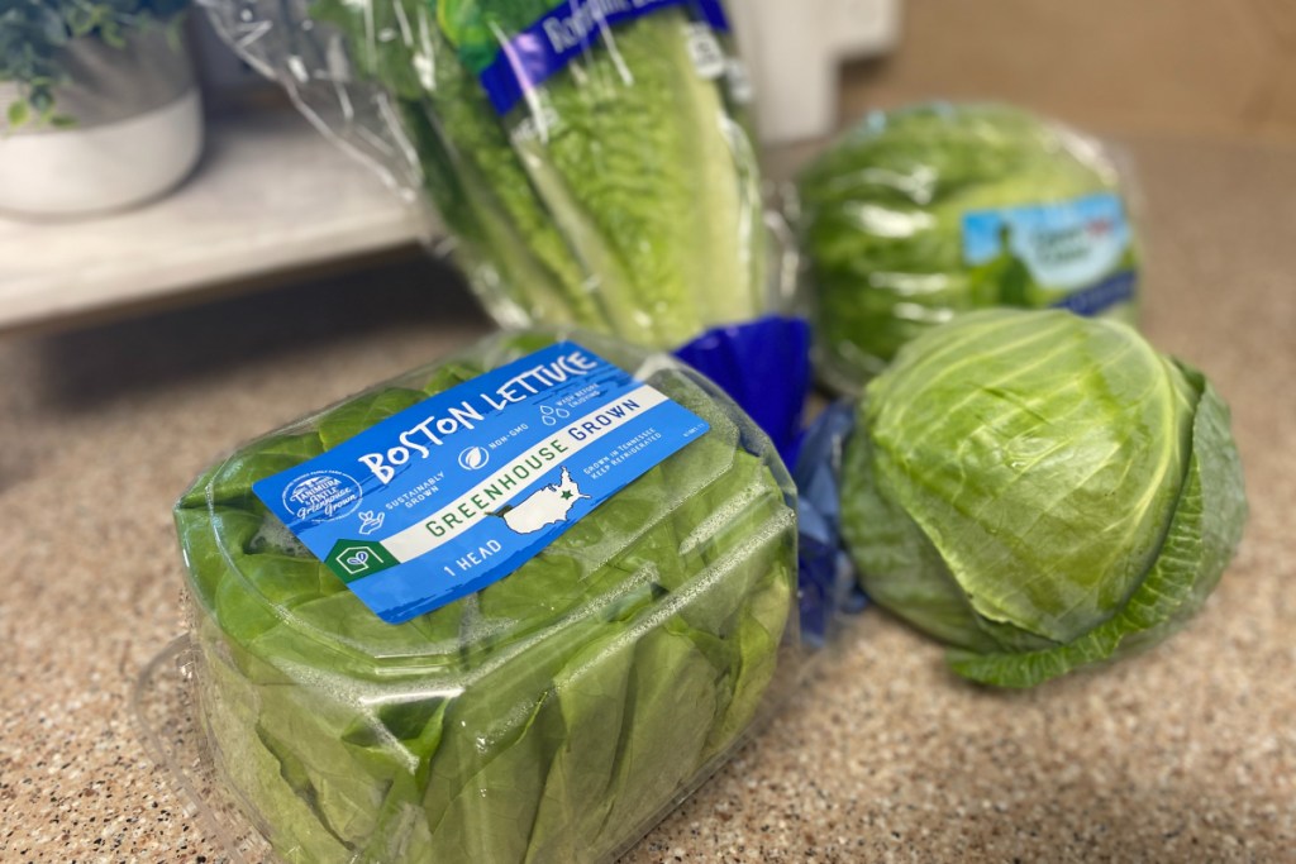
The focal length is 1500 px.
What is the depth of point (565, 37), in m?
0.639
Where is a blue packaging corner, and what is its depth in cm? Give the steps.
Location: (808, 453)
Opposite edges: (751, 321), (847, 611)
Size in pixels = sqrt((847 - 751)^2 + (611 - 321)^2) = 305 px
Actual size ≈ 12.7 cm
Distance = focal length * actual size / size in pixels = 1500 * 12.7 / 305 = 62.5 cm
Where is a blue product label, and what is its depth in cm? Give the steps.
Location: (479, 478)
Opposite edges: (308, 544), (668, 400)
Size in pixels = sqrt((668 - 308)^2 + (544 - 400)^2) = 388 px
Actual size ≈ 13.1 cm
Distance = focal length * actual size / size in pixels = 1500 * 13.1 / 388 = 50.6 cm
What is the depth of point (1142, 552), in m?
0.538
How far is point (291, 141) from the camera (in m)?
0.762
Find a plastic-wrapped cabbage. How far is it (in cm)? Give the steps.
Location: (1040, 492)
Opposite edges: (847, 481), (1243, 504)
Size in pixels = sqrt((1243 - 847)^2 + (504 - 481)^2) = 397 px
Actual size ≈ 14.6 cm
Distance = focal length * actual size / size in pixels = 1500 * 14.6 / 397 = 55.2 cm
